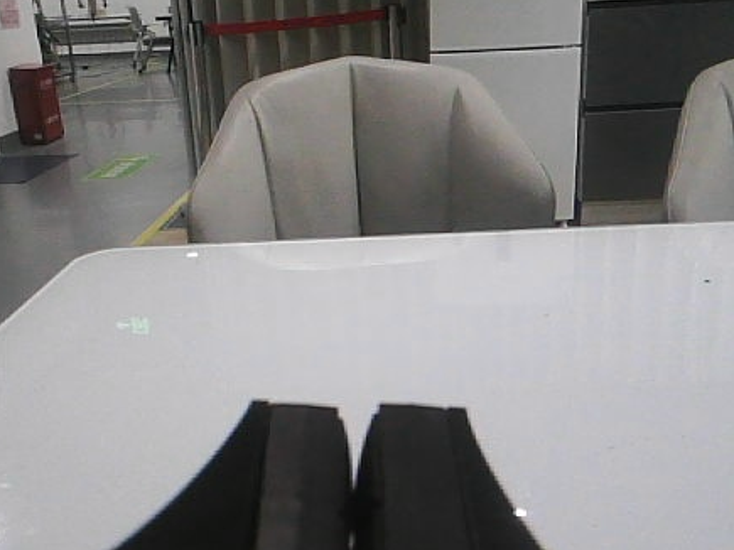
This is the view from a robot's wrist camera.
Tell me the distance from the camera to point (286, 425). Measure in cm.
11.1 cm.

What's the range from the camera to point (518, 483)? Measure in cm.
45.8 cm.

Looking at this photo, what's the depth of point (702, 181)? Measure in cm.
100.8 cm.

Compare the depth of point (461, 301) and point (262, 203). Which is farther?
Point (262, 203).

Is point (314, 420) further back in the scene than point (420, 134)?
No.

